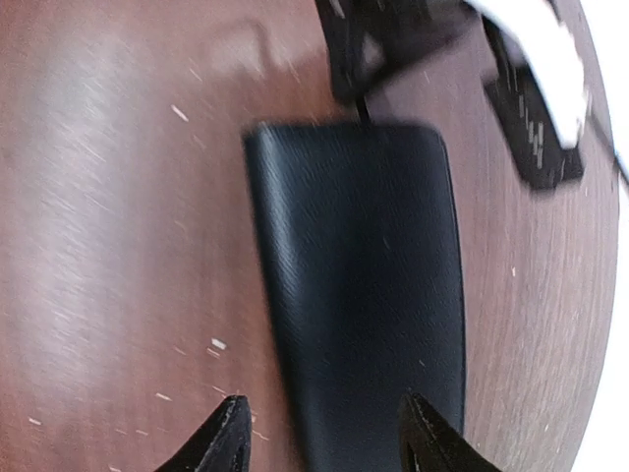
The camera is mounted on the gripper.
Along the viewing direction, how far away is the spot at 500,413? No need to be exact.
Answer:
24 centimeters
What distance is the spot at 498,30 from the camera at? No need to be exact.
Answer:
9 centimeters
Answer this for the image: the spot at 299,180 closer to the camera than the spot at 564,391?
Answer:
yes
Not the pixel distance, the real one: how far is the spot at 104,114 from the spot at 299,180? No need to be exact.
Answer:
11 centimeters
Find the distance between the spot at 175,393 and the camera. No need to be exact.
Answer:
15 centimeters
